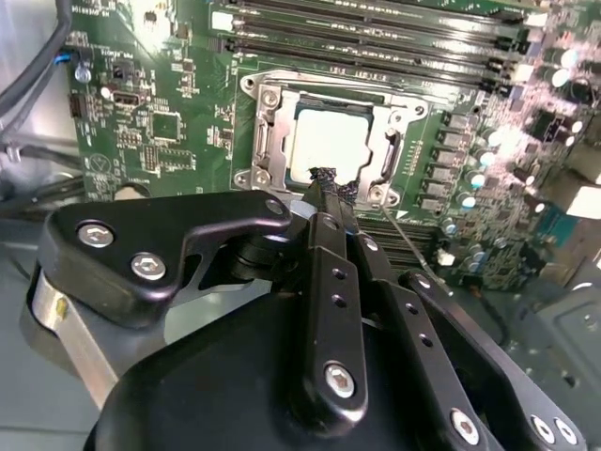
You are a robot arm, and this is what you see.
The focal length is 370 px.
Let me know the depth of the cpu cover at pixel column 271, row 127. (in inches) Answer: It's 8.0 in away.
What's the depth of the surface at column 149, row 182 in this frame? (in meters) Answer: Its depth is about 0.227 m.
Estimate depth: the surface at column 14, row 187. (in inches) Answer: It's roughly 9.7 in from the lens.
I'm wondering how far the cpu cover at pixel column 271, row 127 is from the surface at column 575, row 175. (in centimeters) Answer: roughly 17.3 cm
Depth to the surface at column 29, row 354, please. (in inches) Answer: The depth is 7.0 in.
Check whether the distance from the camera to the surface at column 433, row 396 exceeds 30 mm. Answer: yes
